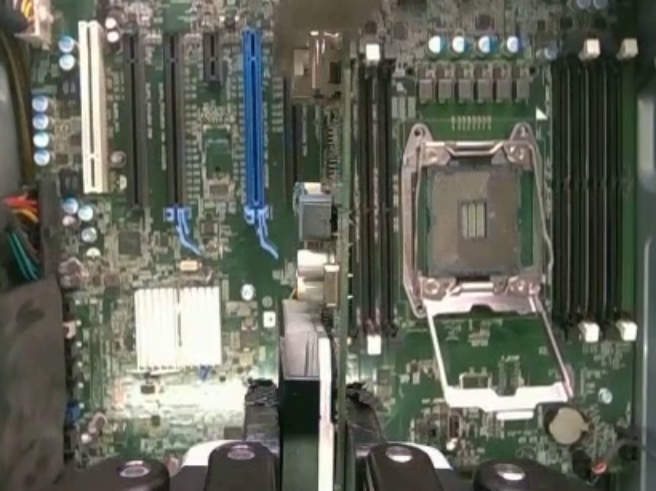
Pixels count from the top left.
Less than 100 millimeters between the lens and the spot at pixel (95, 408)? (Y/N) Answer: N
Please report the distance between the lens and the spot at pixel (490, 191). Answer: 342 millimeters
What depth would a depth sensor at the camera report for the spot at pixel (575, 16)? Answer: 340 millimeters
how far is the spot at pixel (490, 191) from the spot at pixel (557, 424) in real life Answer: 132 millimeters
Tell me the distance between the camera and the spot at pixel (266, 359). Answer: 338 millimeters
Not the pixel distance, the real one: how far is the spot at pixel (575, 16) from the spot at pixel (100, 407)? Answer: 329 millimeters
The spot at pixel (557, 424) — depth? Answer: 357 millimeters
